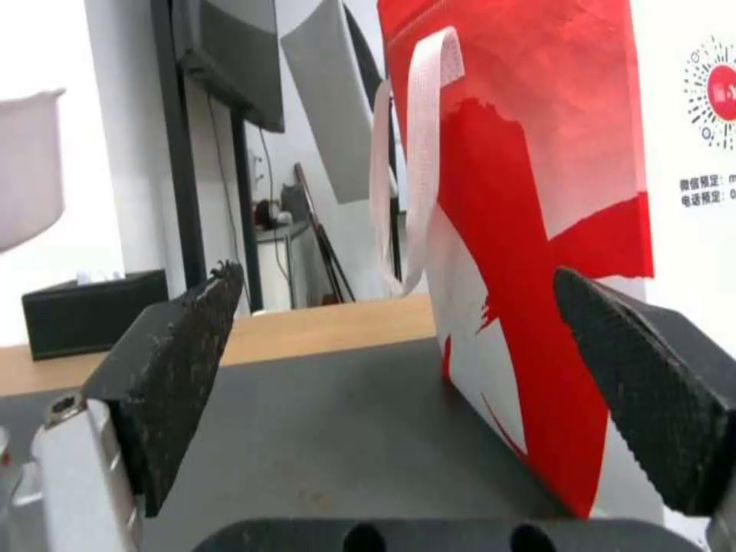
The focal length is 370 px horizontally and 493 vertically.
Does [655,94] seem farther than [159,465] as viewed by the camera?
Yes

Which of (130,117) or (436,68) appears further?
(130,117)

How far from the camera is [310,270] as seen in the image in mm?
2648

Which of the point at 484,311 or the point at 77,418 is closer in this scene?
the point at 77,418

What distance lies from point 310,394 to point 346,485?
15.6 centimetres

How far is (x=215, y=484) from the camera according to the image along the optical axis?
0.328 m

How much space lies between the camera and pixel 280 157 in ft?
9.537

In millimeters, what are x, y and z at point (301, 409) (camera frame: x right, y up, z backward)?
(-77, -116, -427)

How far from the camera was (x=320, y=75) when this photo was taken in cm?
172.0

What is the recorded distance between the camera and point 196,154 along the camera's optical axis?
3.445ft

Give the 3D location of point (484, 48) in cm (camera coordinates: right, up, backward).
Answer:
(6.7, 9.9, -21.7)

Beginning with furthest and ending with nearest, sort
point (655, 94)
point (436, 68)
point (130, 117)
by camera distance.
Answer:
point (130, 117) → point (436, 68) → point (655, 94)

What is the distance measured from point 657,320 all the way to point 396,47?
22.0cm

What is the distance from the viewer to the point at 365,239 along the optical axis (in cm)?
301.7

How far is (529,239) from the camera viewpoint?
8.62 inches

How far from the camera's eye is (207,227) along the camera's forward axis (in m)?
1.099

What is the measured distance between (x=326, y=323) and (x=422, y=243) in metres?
0.460

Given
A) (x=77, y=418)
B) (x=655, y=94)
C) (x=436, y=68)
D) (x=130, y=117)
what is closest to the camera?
(x=77, y=418)

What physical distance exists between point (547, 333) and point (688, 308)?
68 mm

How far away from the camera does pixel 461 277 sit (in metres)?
0.275

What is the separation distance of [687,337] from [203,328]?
0.117 metres

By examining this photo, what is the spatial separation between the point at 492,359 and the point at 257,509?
202 millimetres

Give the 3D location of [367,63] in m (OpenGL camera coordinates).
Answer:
(-0.008, 0.734, -1.728)
